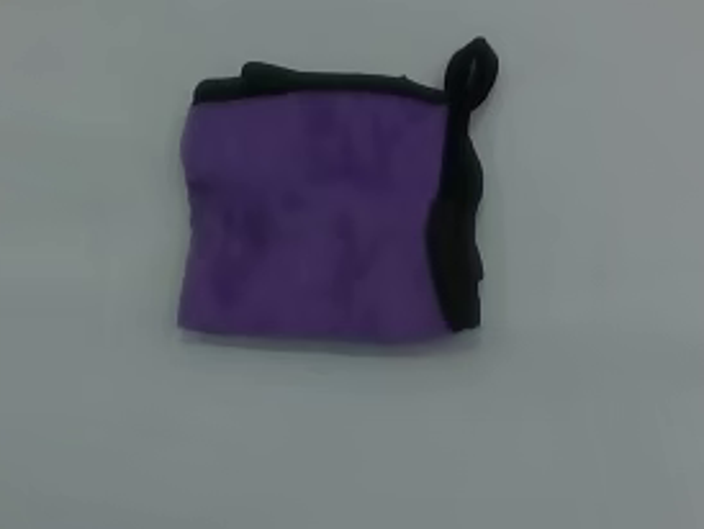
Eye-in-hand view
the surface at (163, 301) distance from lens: 57.7 centimetres
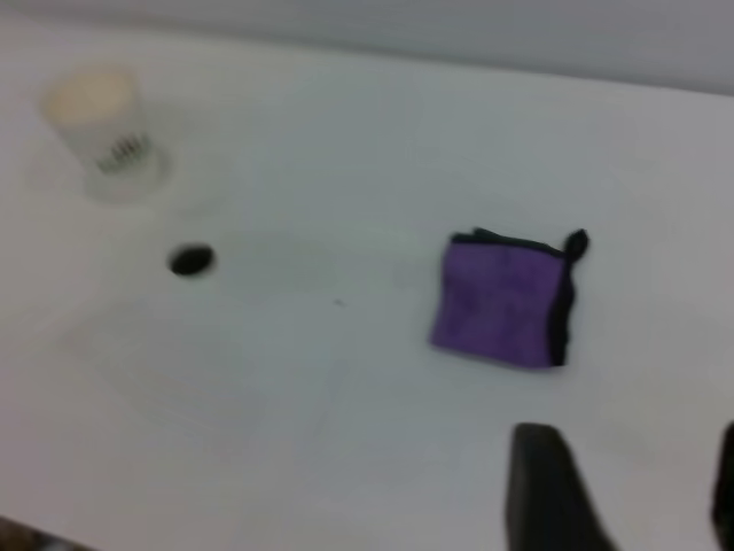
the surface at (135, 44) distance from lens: 86.6 centimetres
